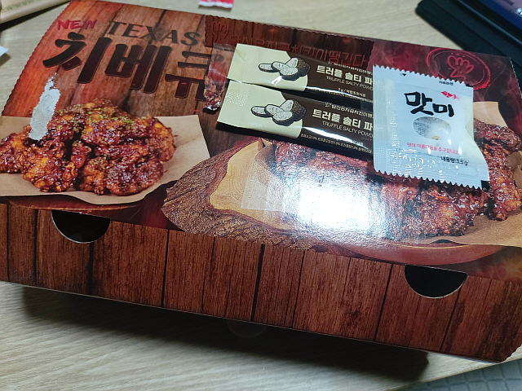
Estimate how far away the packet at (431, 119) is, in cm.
17.9
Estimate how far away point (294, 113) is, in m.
0.177
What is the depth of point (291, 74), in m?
0.191
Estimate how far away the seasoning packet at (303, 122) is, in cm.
18.1
